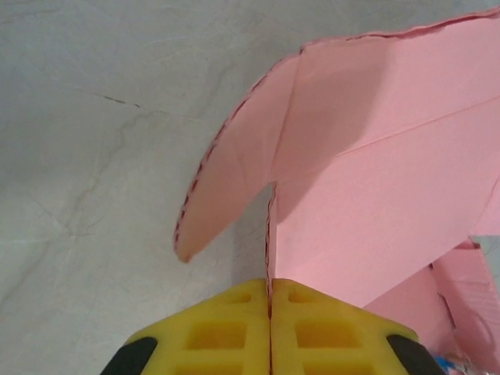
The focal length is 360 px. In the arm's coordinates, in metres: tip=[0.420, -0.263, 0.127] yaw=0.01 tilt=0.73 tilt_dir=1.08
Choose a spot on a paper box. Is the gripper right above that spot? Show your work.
Paper box: pixel (401, 145)
Spot straight below the gripper: (190, 264)
Error right in the picture: about 0.045 m
Error up in the picture: about 0.045 m
Picture right, in the arm's axes = (cos(yaw), sin(yaw)) = (cos(0.01), sin(0.01)) = (1.000, 0.010)
Picture up, in the arm's axes = (-sin(yaw), cos(yaw)) = (-0.010, 1.000)
Move = error right * picture right + error up * picture up = 0.045 * (1.000, 0.010) + 0.045 * (-0.010, 1.000) = (0.045, 0.045) m
Target = tip + move = (0.420, -0.263) + (0.045, 0.045) = (0.465, -0.218) m
Length of the move = sqrt(0.045^2 + 0.045^2) = 0.064 m
Lined up (within 0.02 m)? 0.064 >= 0.02, so no
